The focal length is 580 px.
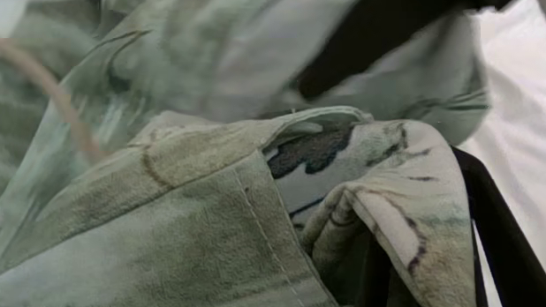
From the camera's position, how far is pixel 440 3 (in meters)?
0.174

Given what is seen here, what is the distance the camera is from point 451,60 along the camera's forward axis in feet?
0.594

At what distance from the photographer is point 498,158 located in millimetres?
430

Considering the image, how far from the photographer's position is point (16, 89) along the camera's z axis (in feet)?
1.032

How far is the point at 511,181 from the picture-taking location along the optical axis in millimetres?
428
